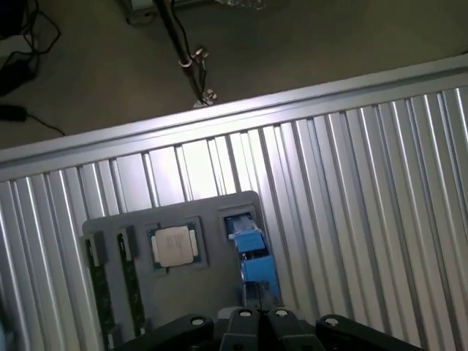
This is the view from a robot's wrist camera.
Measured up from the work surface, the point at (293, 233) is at 0.0 cm.
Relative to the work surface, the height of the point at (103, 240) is 1.6 cm.
